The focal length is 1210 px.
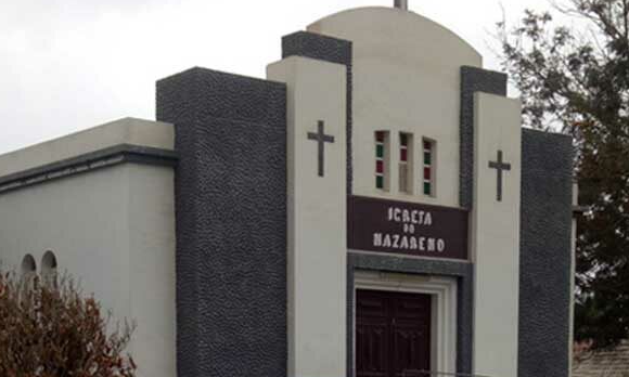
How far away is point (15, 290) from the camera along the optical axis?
15049 millimetres

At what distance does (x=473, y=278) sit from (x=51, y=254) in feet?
22.3

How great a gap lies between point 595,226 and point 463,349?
693 centimetres

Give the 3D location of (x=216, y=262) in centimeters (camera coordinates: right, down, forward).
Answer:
(-141, 107, 1738)

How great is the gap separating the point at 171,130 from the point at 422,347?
220 inches

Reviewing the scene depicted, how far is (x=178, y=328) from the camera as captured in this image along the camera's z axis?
1752 centimetres

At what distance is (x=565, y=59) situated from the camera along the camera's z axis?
27.9 meters

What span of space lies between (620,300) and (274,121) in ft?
35.9

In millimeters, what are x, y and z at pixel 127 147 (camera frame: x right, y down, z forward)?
(-2643, -571, 17279)

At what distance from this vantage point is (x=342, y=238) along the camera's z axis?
18.5 m

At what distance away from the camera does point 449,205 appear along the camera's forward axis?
64.9 ft

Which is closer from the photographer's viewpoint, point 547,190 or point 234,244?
point 234,244

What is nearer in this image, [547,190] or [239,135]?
[239,135]

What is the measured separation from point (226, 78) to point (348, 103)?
86.5 inches

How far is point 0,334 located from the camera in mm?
14238

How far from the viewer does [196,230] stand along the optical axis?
17239 mm

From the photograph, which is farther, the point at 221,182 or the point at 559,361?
the point at 559,361

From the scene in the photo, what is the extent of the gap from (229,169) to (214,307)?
2.01 m

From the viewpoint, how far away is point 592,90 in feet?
88.2

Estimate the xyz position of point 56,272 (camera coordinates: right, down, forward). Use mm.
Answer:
(-3921, 1285, 18577)

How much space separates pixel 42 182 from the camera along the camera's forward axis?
19109 mm
